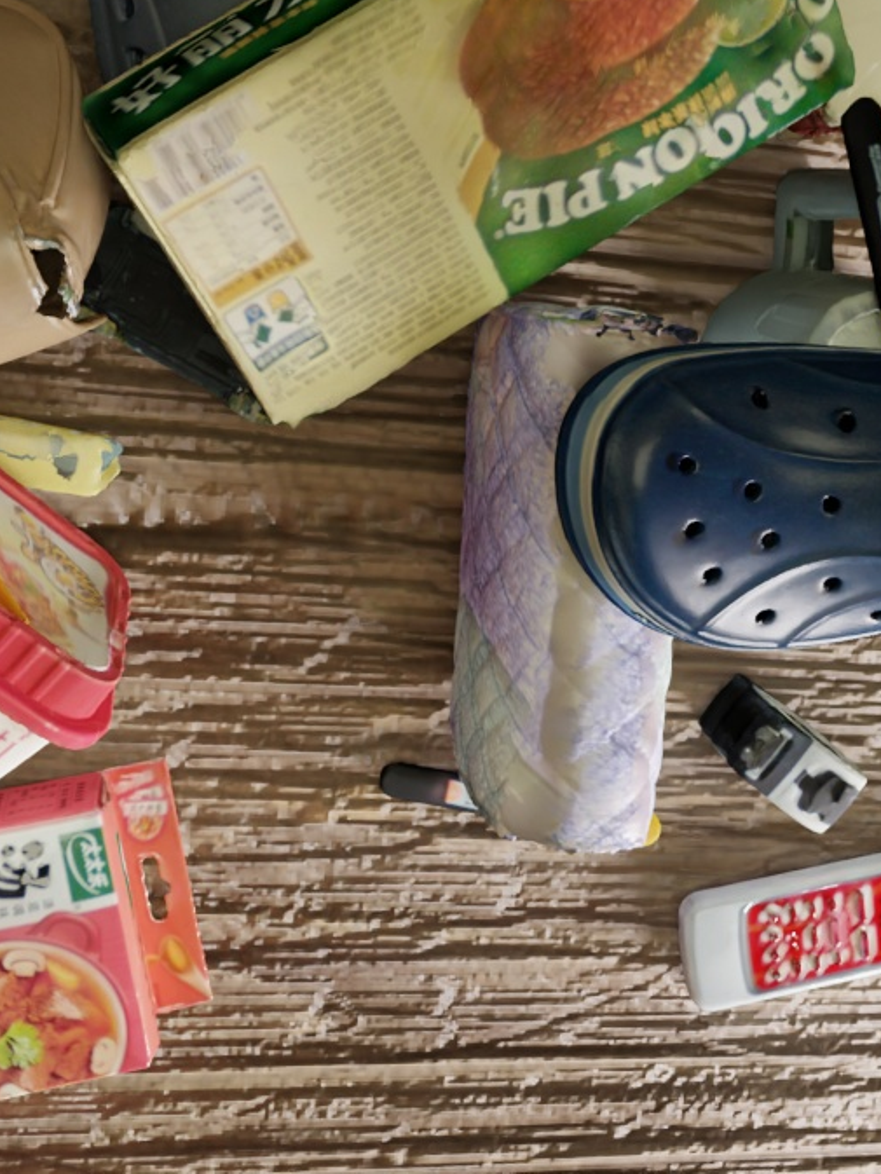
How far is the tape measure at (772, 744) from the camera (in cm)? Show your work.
Opposite edges: (712, 697), (846, 810)
Physical size across the view ≈ 7.5 cm
Apparent size = √((846 - 712)² + (810 - 697)²) = 175 px
Focal length ≈ 1600 px
Depth = focal length × physical size / apparent size = 1600 × 7.5 / 175 = 68.6 cm
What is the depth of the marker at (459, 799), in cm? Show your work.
Opposite edges: (378, 776), (662, 827)
Physical size across the view ≈ 12.4 cm
Apparent size = √((662 - 378)² + (827 - 776)²) = 289 px
Depth = focal length × physical size / apparent size = 1600 × 12.4 / 289 = 68.7 cm
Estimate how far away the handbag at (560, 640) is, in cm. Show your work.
Opposite edges: (584, 306), (549, 847)
Physical size across the view ≈ 20.5 cm
Apparent size = √((584 - 549)² + (847 - 306)²) = 542 px
Depth = focal length × physical size / apparent size = 1600 × 20.5 / 542 = 60.5 cm
